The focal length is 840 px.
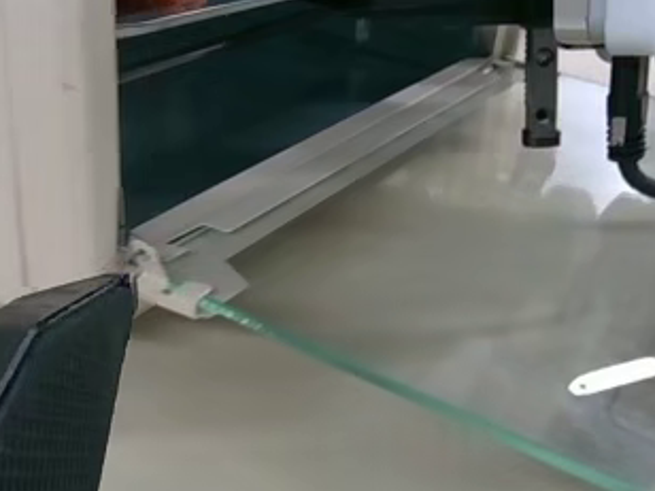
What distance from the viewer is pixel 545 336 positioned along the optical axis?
0.28 m

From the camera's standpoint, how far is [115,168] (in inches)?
7.62

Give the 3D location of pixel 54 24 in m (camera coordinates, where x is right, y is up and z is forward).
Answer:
(-0.055, 0.045, 0.172)

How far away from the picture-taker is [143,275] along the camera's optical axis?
0.21 metres

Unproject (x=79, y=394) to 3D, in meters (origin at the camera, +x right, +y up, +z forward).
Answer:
(-0.024, -0.014, 0.081)

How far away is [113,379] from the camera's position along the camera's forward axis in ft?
0.30

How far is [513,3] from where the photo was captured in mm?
288

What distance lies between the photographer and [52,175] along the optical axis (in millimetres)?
194

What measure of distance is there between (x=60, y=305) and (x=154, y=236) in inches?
5.47

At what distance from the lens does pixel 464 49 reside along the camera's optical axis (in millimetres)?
414

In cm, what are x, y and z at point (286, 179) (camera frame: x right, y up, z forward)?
(-1.3, 2.0, 26.1)

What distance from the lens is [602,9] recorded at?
0.26 metres

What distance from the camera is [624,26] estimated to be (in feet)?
0.85
